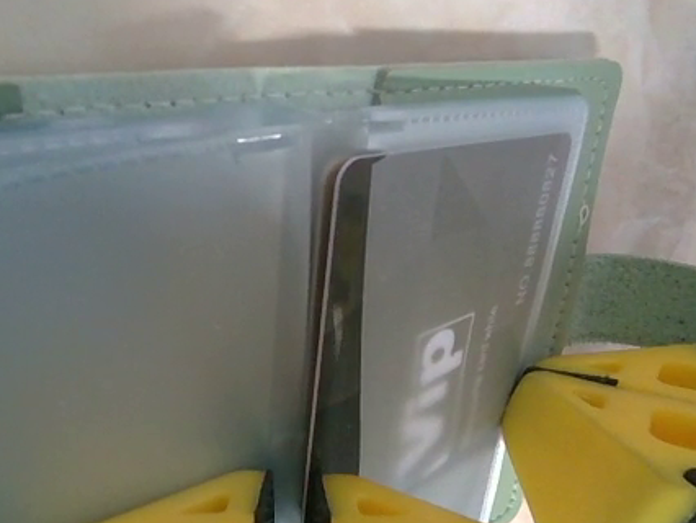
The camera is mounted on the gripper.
what depth is the spot at column 522, row 355 at
Options: 13 cm | 22 cm
13 cm

Please compute the straight-line distance between the spot at column 118, row 427 and the spot at column 250, row 406. In centimetres, please. A rough figure will do.
2 cm.

How much distance separates the camera from the spot at column 448, row 84?
Options: 17 cm | 10 cm
10 cm

What distance is the spot at column 219, row 461 from the camera at?
Options: 4 cm | 8 cm
8 cm

How far away does the spot at column 250, row 406 sit from the point where this was shot?
Options: 17 cm | 8 cm
8 cm

Camera-to-spot at column 118, row 427 range?
Options: 5 cm | 7 cm
7 cm

